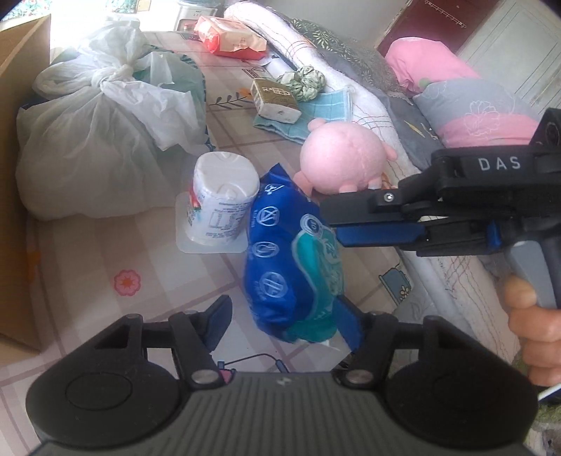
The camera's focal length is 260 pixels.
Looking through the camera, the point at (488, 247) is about 12.6 cm away.
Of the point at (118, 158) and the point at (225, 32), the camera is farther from the point at (225, 32).
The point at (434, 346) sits 7.0 cm from the camera.
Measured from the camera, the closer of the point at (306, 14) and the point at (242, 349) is the point at (242, 349).
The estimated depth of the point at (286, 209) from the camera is 17.0 cm.
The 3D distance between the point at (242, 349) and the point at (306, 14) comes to 242.7 cm.
